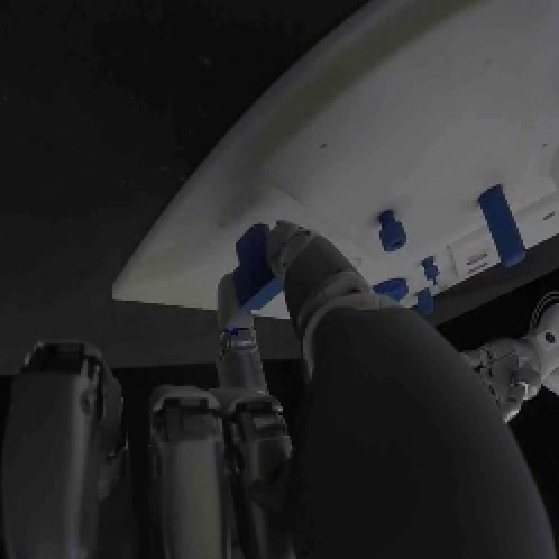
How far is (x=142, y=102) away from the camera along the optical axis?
9.4 centimetres

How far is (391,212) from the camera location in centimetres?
15.0

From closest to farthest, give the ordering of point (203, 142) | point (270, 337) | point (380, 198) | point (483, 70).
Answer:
point (483, 70), point (203, 142), point (380, 198), point (270, 337)

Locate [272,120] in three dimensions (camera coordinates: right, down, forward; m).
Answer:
(-0.003, -0.045, 0.103)

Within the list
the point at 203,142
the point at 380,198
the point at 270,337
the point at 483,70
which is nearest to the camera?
the point at 483,70

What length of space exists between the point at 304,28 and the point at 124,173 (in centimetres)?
7.9

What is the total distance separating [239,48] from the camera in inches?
3.54

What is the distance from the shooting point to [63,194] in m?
0.107

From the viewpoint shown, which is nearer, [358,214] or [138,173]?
[138,173]

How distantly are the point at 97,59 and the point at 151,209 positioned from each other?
0.064 metres

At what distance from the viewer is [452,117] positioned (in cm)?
10.3

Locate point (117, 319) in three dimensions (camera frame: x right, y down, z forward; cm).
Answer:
(-11.6, 1.9, 20.0)

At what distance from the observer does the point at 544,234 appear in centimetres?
28.3

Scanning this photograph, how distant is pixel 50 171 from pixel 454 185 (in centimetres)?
18.3

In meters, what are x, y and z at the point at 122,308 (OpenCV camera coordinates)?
(-0.108, 0.012, 0.192)

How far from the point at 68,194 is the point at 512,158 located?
0.697ft

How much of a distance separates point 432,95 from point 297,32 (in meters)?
0.048

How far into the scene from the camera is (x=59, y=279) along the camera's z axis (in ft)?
0.472

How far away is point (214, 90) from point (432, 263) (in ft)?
0.782

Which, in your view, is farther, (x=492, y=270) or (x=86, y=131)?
(x=492, y=270)

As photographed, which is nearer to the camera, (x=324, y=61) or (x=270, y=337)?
(x=324, y=61)

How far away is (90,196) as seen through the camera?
11.4 cm

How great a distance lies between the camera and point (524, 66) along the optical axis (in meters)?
0.083
